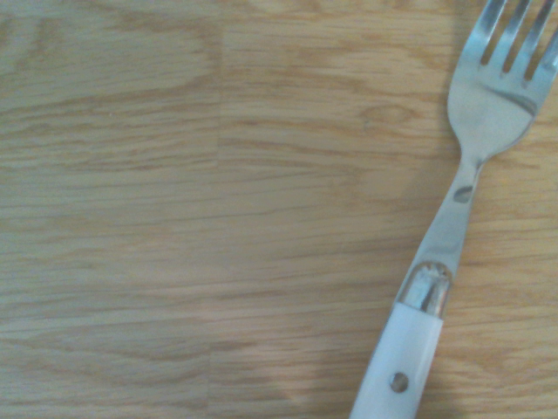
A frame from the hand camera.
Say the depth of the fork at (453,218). 14.7 cm
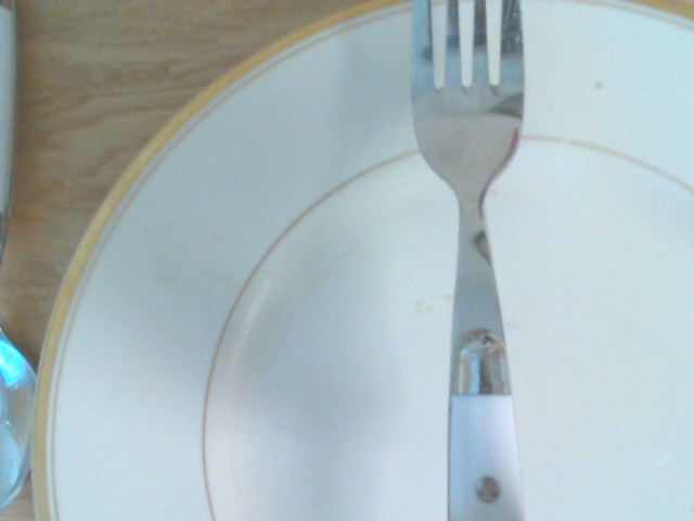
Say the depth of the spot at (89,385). 18.6 cm
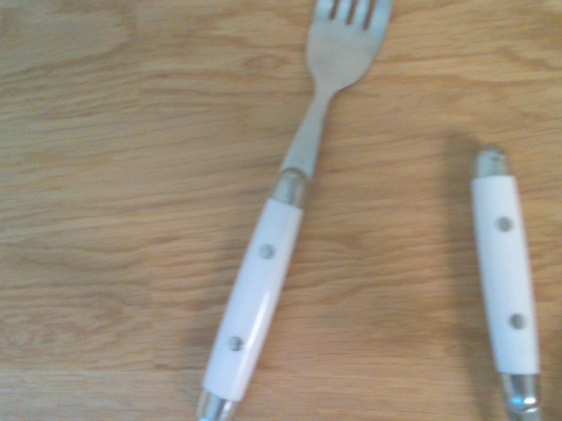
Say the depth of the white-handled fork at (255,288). 17.8 cm
